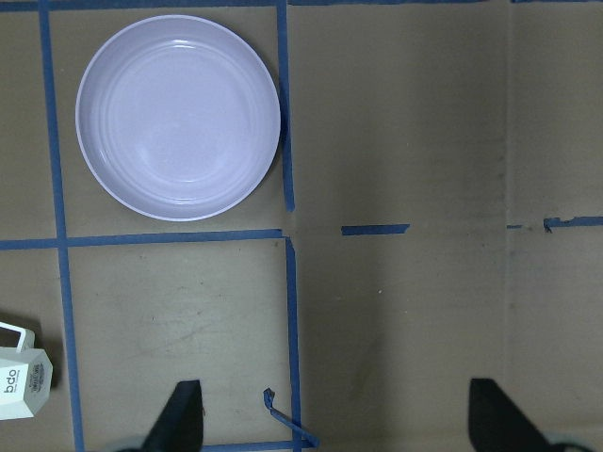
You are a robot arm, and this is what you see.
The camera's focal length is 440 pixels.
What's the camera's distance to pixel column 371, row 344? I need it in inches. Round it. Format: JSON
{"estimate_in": 20}
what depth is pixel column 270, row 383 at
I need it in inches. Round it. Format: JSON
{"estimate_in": 20}
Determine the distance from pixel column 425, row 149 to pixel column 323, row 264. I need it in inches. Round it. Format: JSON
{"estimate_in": 7}
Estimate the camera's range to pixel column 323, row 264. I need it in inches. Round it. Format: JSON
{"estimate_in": 19}
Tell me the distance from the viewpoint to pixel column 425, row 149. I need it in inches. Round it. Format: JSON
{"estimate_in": 19}
